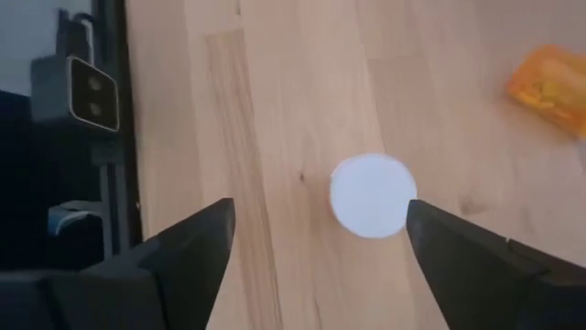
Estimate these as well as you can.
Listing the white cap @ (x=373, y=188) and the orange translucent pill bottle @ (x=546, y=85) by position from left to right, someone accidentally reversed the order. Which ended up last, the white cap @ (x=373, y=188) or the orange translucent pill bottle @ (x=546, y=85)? the white cap
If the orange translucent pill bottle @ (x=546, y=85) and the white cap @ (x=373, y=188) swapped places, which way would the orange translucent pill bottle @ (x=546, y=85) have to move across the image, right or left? left
